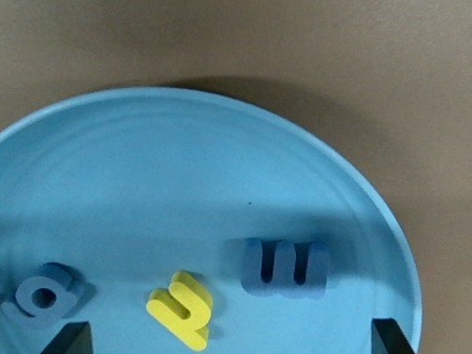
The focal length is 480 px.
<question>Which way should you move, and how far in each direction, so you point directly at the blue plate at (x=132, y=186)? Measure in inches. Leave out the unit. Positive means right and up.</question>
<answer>(-1.7, +1.7)</answer>
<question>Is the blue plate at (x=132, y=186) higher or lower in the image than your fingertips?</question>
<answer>higher</answer>
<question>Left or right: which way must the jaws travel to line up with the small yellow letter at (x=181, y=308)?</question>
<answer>left</answer>
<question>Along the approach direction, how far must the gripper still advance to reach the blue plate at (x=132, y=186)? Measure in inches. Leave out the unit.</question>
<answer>1.3</answer>
